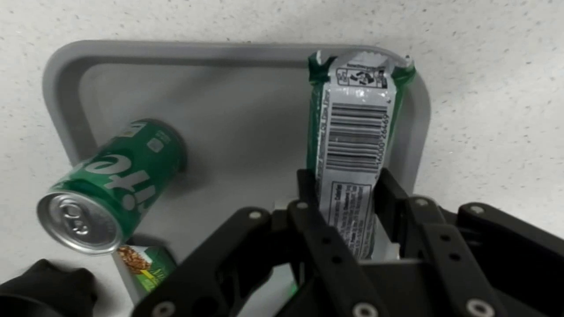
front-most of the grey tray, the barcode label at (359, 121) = the barcode label
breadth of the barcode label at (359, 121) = 0.026 meters
